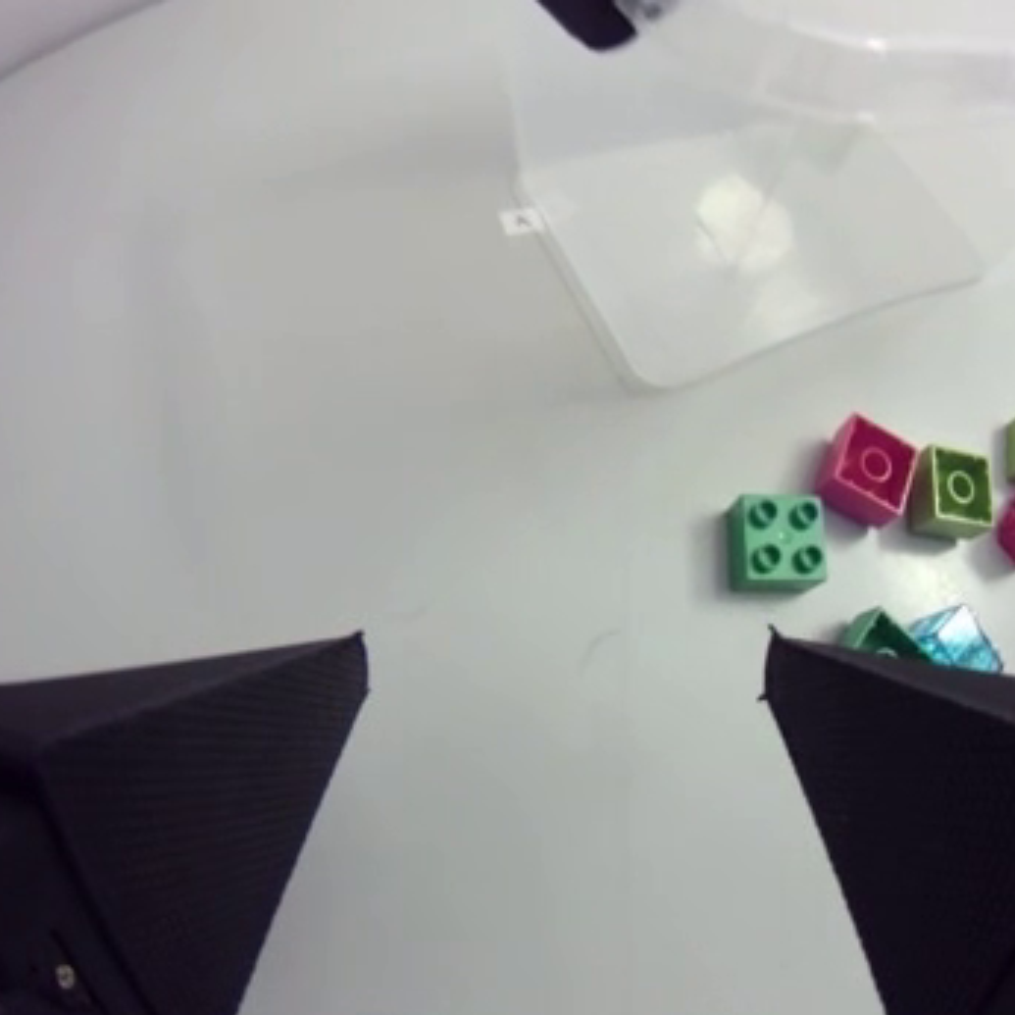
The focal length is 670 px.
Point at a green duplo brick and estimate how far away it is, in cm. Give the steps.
Pixel: (778, 542)
Opposite edges: (776, 495), (776, 589)
Size in the image = 589 − 495 = 94 px
Real size ≈ 3.4 cm
Depth = focal length × real size / size in the image = 670 × 3.4 / 94 = 24.2 cm
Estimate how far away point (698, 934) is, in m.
0.192
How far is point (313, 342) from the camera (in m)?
0.262
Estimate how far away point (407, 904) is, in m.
0.190
